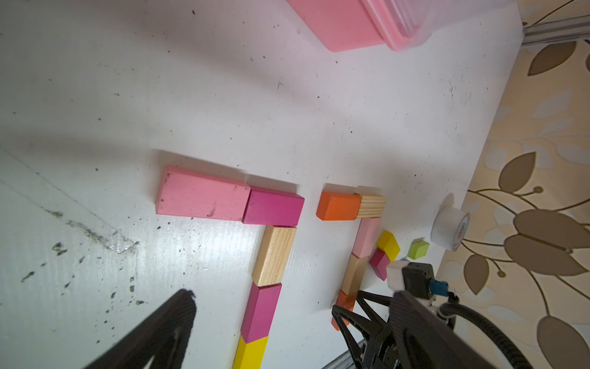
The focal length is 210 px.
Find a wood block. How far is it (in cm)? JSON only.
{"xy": [273, 252], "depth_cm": 20.2}
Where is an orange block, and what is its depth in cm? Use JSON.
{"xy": [339, 206], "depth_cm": 24.2}
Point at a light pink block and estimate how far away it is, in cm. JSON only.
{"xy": [369, 223], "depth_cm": 29.5}
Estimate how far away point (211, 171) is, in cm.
16.0
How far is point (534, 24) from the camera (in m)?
0.510
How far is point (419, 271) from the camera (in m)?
0.263
